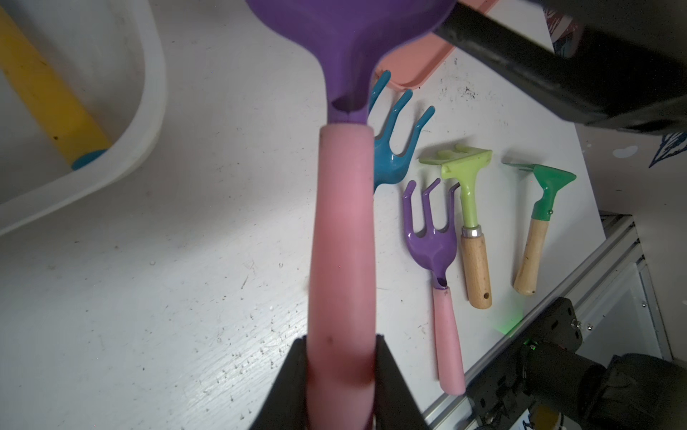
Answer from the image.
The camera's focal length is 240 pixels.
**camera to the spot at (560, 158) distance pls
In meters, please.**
approx. 0.350 m

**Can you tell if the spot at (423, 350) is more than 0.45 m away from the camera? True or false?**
false

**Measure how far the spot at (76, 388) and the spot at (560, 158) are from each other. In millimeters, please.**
approx. 566 mm

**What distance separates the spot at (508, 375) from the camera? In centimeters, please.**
approx. 28.8 cm

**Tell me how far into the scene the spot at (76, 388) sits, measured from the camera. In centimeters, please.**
approx. 16.4 cm

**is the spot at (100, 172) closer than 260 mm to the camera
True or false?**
true

